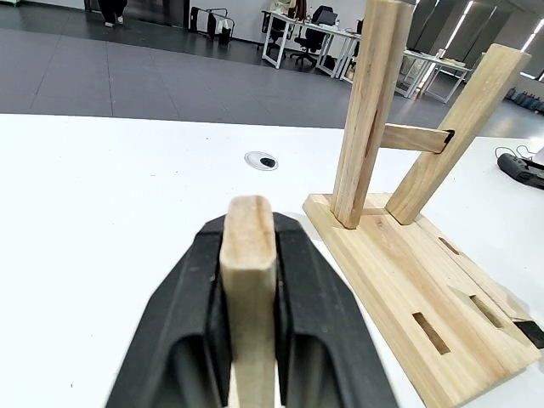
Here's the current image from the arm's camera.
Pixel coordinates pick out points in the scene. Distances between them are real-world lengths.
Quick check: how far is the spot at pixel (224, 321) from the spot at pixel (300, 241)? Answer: About 2.9 centimetres.
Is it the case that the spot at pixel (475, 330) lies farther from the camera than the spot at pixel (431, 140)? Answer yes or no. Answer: No.
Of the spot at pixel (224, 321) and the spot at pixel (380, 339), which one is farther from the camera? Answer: The spot at pixel (380, 339).
